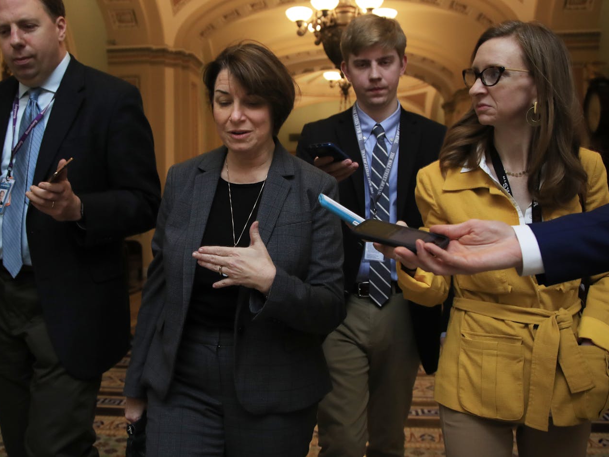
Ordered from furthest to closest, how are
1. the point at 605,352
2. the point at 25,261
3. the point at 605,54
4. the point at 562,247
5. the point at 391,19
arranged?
the point at 605,54 > the point at 391,19 > the point at 25,261 > the point at 605,352 > the point at 562,247

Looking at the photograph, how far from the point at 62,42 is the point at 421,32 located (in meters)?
12.3

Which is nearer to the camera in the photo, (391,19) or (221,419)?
(221,419)

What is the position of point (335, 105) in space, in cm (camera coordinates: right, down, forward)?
(108, -428, 2329)

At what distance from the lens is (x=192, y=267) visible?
1.95m

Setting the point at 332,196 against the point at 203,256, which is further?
the point at 332,196

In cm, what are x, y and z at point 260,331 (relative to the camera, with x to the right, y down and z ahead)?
(-13, 30, 196)

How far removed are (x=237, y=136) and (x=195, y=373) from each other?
2.37ft

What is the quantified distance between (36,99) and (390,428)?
74.7 inches

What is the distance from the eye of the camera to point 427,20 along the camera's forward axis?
13.3m

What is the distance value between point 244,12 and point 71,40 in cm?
402

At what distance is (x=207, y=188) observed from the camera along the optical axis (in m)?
2.08

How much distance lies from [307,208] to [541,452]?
3.29 feet

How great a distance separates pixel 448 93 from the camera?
54.4 feet

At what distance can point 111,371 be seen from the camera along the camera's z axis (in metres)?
5.58

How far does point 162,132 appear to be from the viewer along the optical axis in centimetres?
1080

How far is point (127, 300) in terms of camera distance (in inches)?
101

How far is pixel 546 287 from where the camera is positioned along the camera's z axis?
6.12 feet

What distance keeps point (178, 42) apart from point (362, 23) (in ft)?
29.8

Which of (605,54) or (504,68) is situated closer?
(504,68)

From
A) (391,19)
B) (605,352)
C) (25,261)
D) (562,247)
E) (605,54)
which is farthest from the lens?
(605,54)

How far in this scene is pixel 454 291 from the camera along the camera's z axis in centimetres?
220

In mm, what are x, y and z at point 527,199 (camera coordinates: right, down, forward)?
(669, -86, 2015)
